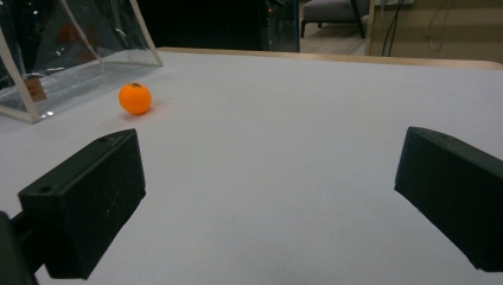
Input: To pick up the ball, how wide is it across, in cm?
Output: 3.9 cm
